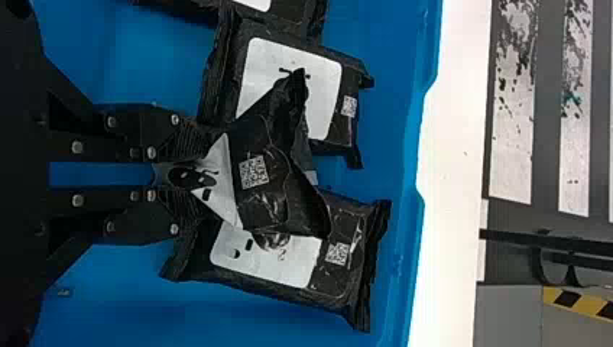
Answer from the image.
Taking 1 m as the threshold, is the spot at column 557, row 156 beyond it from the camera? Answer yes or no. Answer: yes
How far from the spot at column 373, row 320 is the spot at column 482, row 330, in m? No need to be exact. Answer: 1.67 m
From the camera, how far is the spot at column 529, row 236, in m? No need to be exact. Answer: 1.24 m
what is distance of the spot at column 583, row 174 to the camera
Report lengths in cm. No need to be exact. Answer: 213 cm
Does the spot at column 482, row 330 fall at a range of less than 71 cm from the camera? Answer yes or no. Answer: no
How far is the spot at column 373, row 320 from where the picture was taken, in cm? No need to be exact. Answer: 21 cm
